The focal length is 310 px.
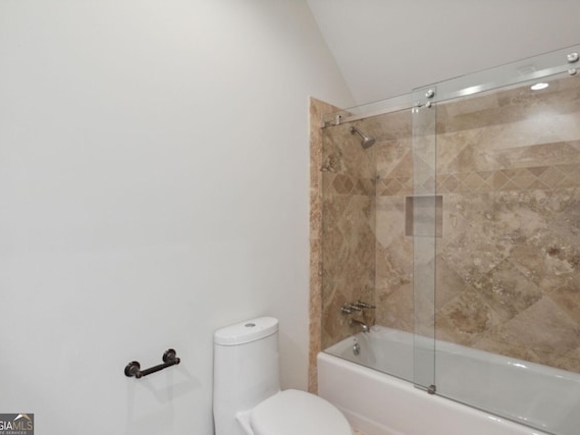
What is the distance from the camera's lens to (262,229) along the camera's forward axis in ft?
5.63

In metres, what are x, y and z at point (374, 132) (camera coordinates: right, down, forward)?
(0.63, -0.62, 2.29)

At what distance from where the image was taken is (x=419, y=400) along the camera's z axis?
1.57 m

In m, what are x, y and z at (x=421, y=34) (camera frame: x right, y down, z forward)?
(0.80, -1.11, 1.88)

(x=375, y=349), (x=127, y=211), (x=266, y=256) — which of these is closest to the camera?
(x=127, y=211)

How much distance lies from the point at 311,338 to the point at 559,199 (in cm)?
169

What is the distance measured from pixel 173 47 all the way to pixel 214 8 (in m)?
0.33

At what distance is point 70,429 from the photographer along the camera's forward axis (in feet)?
3.50

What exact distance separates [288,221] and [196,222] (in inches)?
24.6

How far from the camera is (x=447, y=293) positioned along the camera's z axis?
2177mm

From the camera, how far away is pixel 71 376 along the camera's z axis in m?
1.07

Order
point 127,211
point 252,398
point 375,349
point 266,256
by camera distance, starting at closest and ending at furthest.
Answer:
point 127,211, point 252,398, point 266,256, point 375,349

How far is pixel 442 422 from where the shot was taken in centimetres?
150

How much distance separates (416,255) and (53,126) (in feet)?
6.43

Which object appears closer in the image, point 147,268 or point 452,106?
point 147,268

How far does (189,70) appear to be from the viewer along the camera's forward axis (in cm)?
139

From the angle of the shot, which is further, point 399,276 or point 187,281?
point 399,276

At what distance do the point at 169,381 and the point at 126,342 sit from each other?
28cm

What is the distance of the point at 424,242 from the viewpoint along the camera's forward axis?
2.09m

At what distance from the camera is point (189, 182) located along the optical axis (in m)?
1.39

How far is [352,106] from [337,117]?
38 cm

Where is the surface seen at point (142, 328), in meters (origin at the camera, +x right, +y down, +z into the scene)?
(-0.58, 0.44, 1.24)

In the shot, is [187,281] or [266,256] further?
[266,256]
